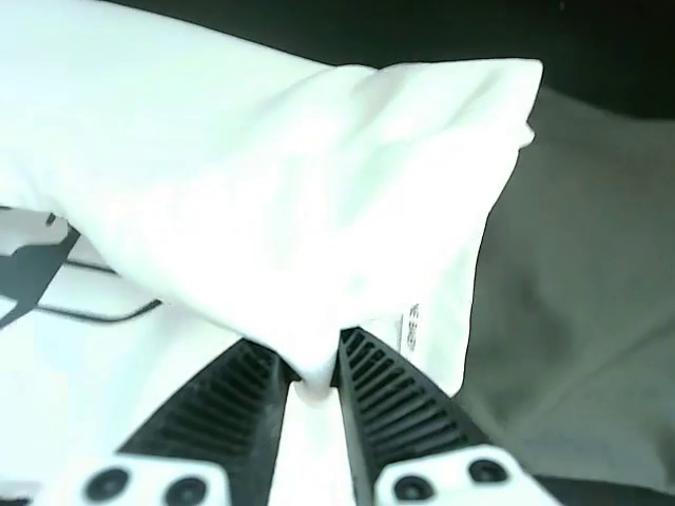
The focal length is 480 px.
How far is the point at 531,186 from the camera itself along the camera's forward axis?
7.83 inches

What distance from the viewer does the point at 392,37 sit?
0.21 m

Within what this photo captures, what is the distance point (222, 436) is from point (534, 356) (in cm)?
15.8

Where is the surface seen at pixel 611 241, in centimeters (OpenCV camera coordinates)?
(11.5, -0.2, 19.8)

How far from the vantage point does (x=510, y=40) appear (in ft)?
0.69

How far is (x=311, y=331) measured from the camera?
0.12m

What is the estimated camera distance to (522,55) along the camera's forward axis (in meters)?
0.21

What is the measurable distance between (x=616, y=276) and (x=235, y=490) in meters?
0.18

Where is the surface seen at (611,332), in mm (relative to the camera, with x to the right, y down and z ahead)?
(117, 36, 201)

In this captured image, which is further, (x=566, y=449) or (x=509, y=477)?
(x=566, y=449)

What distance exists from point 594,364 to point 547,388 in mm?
22

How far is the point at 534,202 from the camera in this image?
199 mm

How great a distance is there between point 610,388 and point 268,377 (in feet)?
0.55

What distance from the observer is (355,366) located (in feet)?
0.36

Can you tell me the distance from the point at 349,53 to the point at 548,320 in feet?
0.47

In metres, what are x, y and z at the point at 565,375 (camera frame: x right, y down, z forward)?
(0.098, 0.055, 0.203)

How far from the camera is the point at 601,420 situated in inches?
8.01

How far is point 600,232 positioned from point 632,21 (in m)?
0.10

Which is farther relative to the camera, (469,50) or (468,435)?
(469,50)

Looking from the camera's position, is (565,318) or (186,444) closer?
(186,444)

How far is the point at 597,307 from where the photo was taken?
7.88 inches
